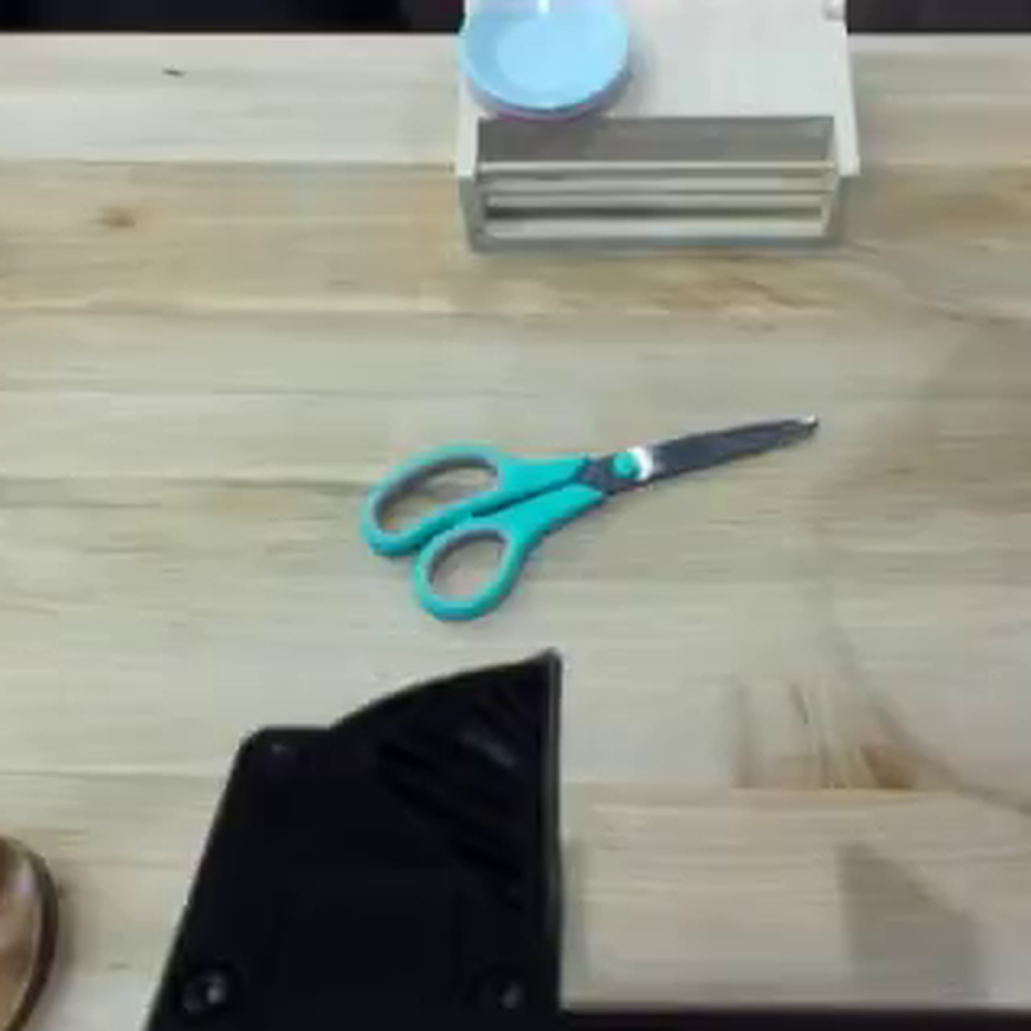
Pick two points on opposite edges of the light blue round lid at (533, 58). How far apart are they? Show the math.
Physical size ~ 7.6 cm
Opposite edges: (463, 58), (628, 58)
Apparent size = 628 - 463 = 165 px
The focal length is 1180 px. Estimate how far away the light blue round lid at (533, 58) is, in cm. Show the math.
Distance from the camera = focal length * physical size / apparent size = 1180 * 7.6 / 165 = 54.4 cm
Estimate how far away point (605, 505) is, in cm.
53.2
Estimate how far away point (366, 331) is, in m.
0.570
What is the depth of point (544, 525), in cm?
52.0
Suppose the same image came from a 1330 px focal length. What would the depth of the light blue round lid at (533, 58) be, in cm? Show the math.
Distance from the camera = focal length * physical size / apparent size = 1330 * 7.6 / 165 = 61.3 cm
